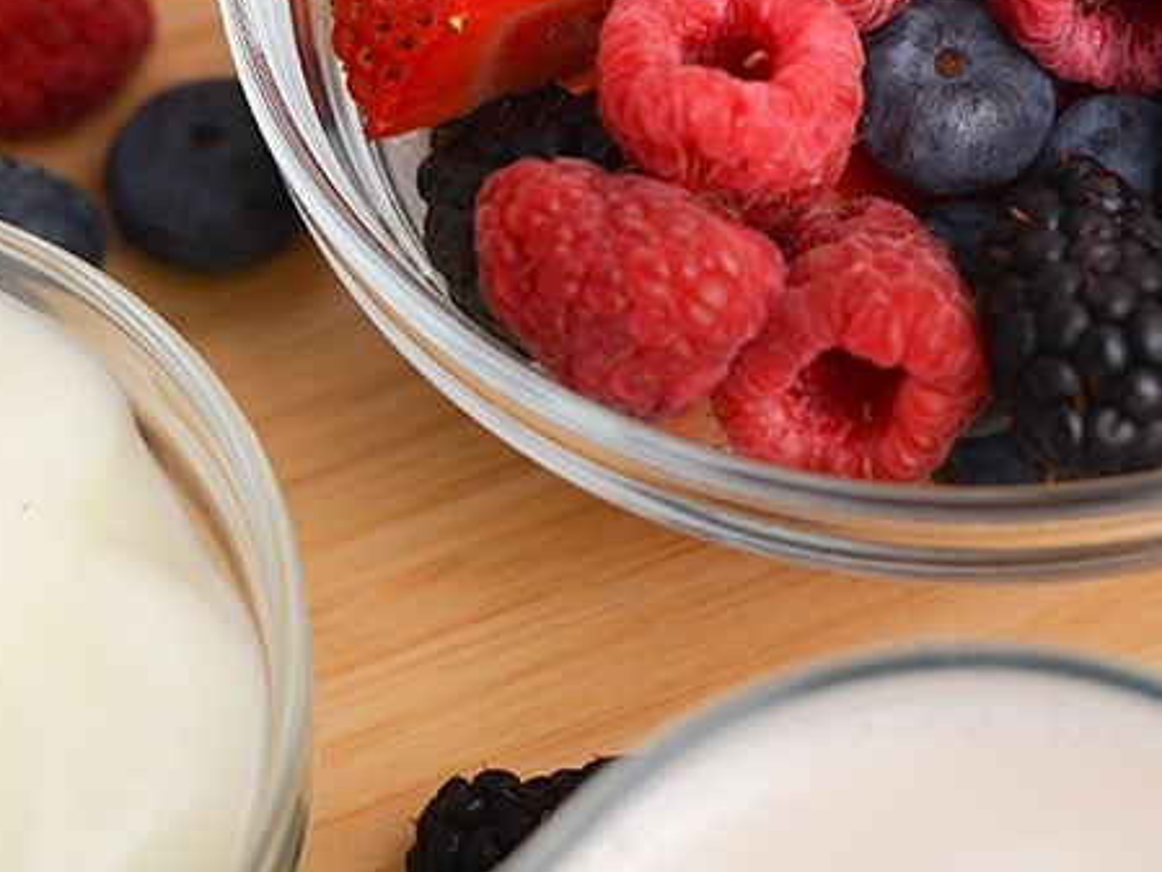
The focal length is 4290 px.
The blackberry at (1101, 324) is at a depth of 332mm.
